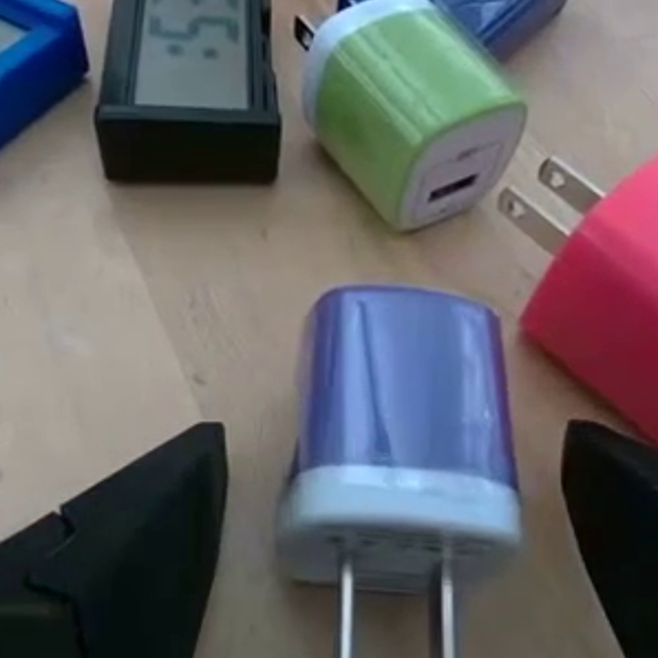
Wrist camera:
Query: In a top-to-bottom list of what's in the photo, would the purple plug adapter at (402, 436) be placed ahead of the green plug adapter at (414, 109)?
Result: no
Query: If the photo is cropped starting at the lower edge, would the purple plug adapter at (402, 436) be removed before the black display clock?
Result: yes
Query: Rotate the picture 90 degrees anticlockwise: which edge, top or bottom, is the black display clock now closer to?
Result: bottom
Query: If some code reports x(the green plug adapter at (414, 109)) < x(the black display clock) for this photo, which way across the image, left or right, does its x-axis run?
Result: left
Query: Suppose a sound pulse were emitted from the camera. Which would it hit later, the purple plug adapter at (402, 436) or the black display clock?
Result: the black display clock
